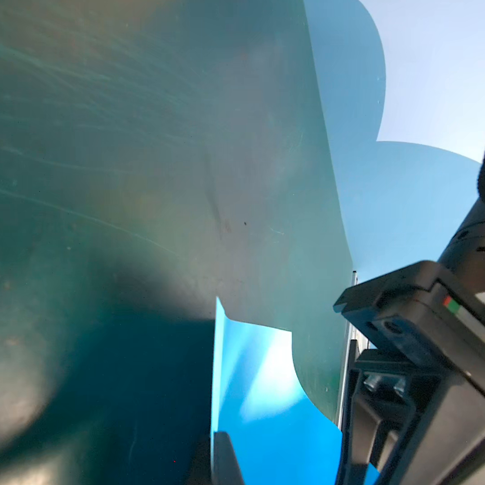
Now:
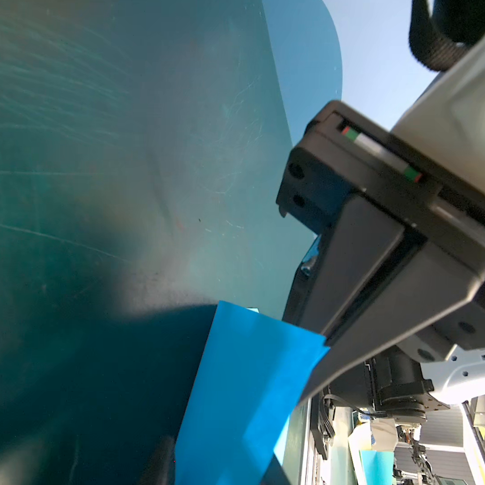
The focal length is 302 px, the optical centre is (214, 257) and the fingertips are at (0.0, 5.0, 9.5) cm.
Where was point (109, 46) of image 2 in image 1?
[175, 56]
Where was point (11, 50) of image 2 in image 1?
[97, 59]
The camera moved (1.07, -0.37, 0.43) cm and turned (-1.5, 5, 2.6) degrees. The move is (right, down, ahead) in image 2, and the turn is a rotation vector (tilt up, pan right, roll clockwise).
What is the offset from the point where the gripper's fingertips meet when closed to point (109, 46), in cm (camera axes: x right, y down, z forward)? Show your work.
Match in image 1: (175, 56)
Lens distortion: small
Without the rotation = (175, 56) rotated by (1.5, -5, -2.6) degrees = (137, 44)
Parallax in x = 137 - 109 = 28 px
Pixels from centre = 137 - 214 = -77 px
Depth = (focal length · move right - pixels from centre · move ahead) / parallax = (302 · 1.07 - (-77) · 0.43) / 28 = (323.14 - (-33.11)) / 28 = 356.25 / 28 = 12.7 cm
Right of the camera ≈ -4.4 cm
Down from the camera ≈ -8.3 cm
Offset = (right, down, depth) - fingertips = (-4.4, -8.3, 12.7) - (0.0, 5.0, 9.5) = (-4.4, -13.3, 3.2) cm
Between the fingers? no
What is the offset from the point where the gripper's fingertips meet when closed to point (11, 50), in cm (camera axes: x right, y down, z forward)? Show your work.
Match in image 1: (97, 59)
Lens distortion: small
Without the rotation = (97, 59) rotated by (1.5, -5, -2.6) degrees = (53, 46)
Parallax in x = 53 - 11 = 42 px
Pixels from centre = 53 - 214 = -161 px
Depth = (focal length · move right - pixels from centre · move ahead) / parallax = (302 · 1.07 - (-161) · 0.43) / 42 = (323.14 - (-69.23)) / 42 = 392.37 / 42 = 9.3 cm
Right of the camera ≈ -6.3 cm
Down from the camera ≈ -6.0 cm
Offset = (right, down, depth) - fingertips = (-6.3, -6.0, 9.3) - (0.0, 5.0, 9.5) = (-6.3, -11.0, -0.2) cm
Between the fingers? no
